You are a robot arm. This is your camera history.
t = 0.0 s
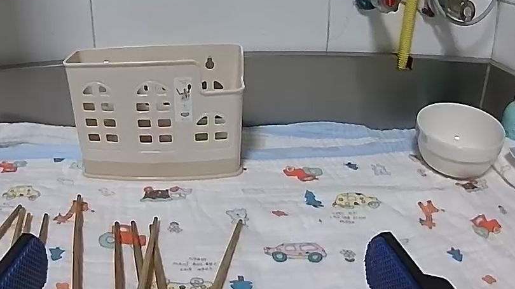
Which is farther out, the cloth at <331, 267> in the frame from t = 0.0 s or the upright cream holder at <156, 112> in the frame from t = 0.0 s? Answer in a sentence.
Ranking the cloth at <331, 267> in the frame from t = 0.0 s and the upright cream holder at <156, 112> in the frame from t = 0.0 s by depth, the farther comes out as the upright cream holder.

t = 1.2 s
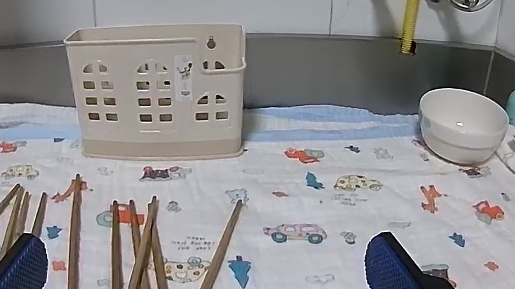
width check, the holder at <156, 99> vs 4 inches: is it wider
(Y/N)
Y.

